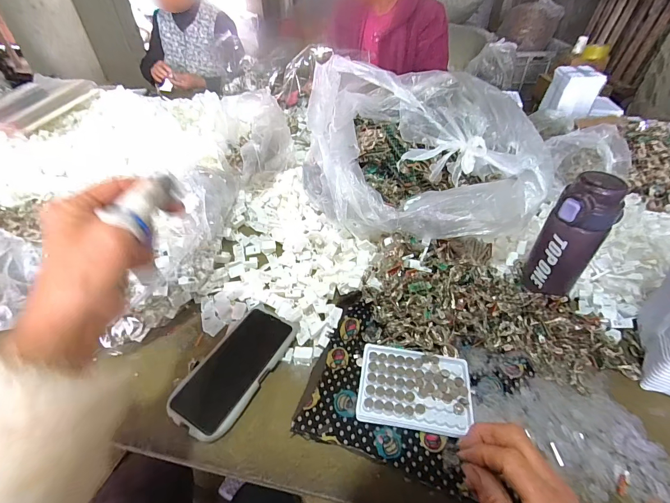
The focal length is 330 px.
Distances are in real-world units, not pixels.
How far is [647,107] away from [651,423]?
2.201m

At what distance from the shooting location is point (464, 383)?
1.305 feet

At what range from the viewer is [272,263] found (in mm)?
577

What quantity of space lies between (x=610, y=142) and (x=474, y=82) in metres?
0.275

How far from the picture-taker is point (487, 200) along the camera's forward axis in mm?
452

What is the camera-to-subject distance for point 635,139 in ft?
2.340

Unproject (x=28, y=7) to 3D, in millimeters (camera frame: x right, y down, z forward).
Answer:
(-1537, -1222, 1658)

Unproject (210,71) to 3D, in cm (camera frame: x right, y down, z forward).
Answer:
(-54.8, -79.0, 145.3)

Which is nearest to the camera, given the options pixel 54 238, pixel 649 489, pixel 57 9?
pixel 54 238

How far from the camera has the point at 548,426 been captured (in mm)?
373

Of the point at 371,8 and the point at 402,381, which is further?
the point at 371,8

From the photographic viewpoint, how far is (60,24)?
1.695 metres

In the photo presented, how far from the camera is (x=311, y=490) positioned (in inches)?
13.40

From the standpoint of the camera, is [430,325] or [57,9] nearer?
[430,325]

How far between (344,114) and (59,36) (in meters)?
2.056

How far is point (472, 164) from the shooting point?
0.532 meters

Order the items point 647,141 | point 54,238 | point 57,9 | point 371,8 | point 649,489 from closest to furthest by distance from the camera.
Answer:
point 54,238
point 649,489
point 647,141
point 371,8
point 57,9

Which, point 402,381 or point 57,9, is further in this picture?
point 57,9

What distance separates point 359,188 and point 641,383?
44.2 cm

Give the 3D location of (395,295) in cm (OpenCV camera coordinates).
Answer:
(8.2, 5.9, 44.5)

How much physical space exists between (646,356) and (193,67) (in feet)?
5.686

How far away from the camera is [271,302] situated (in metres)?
0.504

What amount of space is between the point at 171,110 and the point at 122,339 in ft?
2.250
